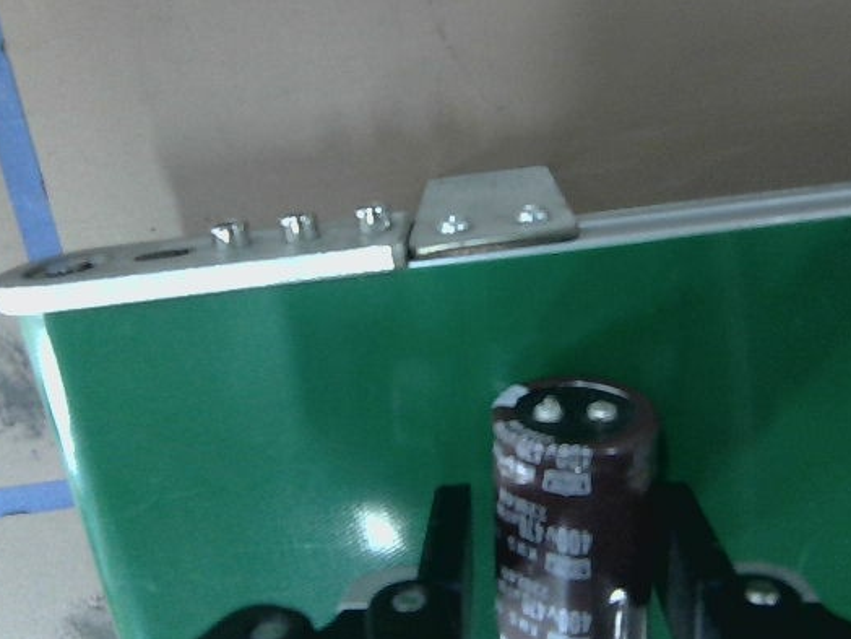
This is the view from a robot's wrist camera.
In the tool frame, the capacitor near (574, 503) is offset from the fingertips by zero inches to the right, one inch up and one inch back.
